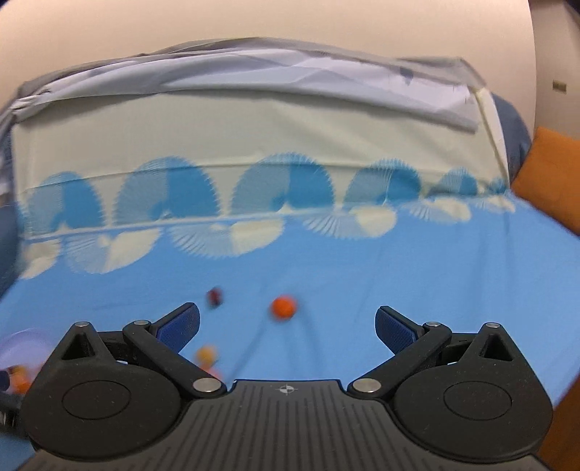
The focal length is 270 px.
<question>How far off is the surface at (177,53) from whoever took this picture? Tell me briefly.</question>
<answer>Its depth is about 20.8 inches.</answer>
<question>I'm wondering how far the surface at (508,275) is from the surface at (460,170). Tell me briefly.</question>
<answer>Straight line: 18.9 inches.</answer>
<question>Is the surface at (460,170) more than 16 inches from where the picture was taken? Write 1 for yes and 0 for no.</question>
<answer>1</answer>
